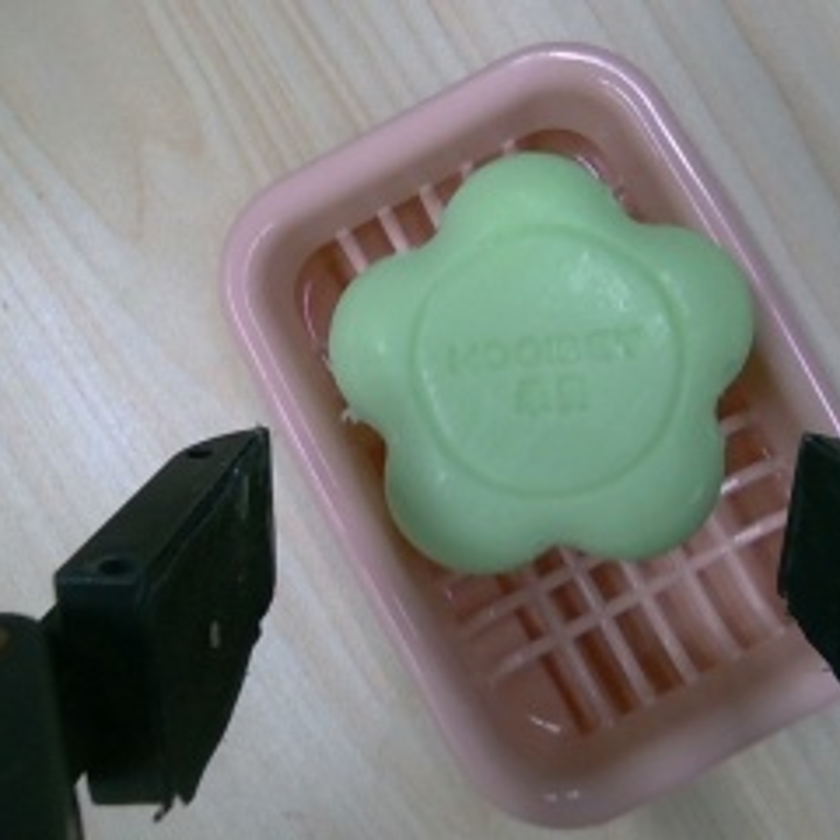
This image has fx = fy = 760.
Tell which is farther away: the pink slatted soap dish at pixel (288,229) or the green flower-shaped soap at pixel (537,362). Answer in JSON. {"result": "pink slatted soap dish"}
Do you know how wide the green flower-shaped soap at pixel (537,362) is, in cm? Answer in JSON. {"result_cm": 6.1}
